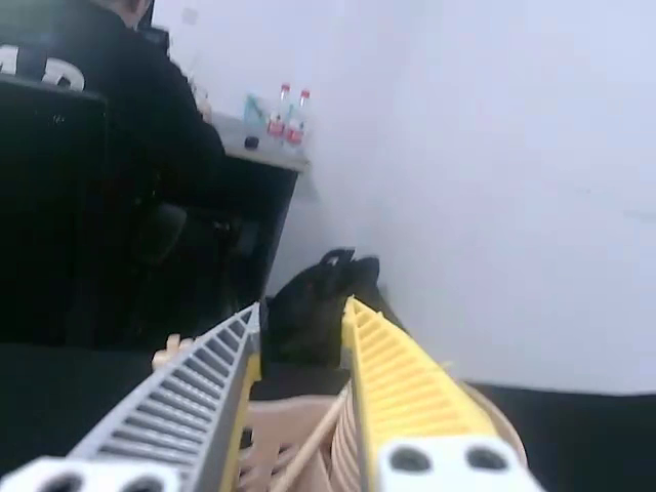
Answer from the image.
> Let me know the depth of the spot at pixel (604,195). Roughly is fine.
66 cm from the camera.
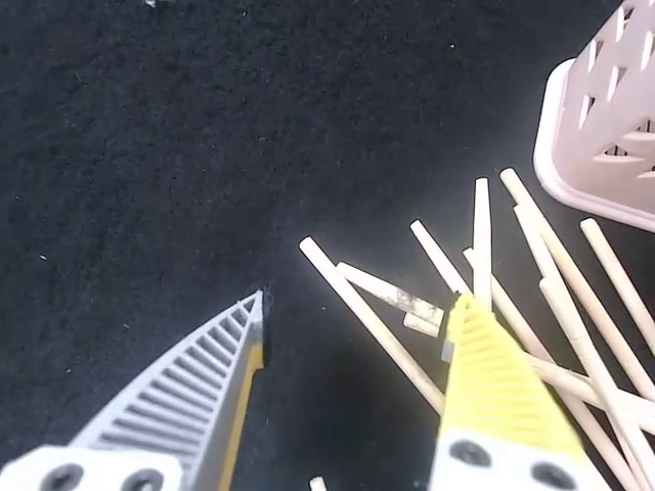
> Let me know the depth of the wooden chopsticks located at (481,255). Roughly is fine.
17 cm from the camera.
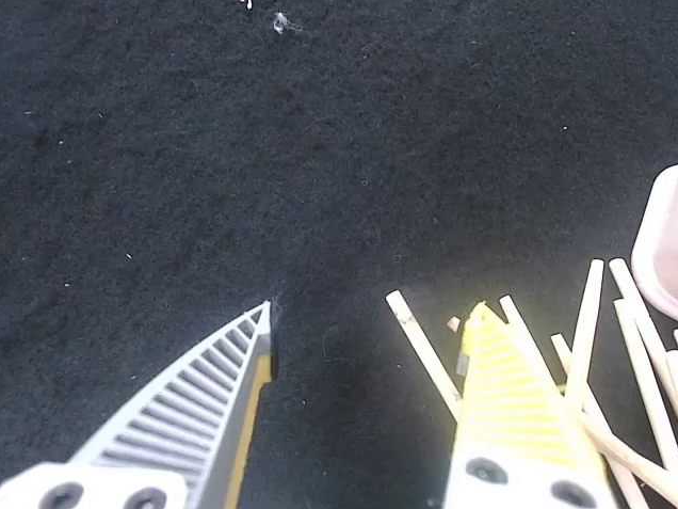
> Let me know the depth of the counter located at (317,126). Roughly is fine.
20 cm from the camera.
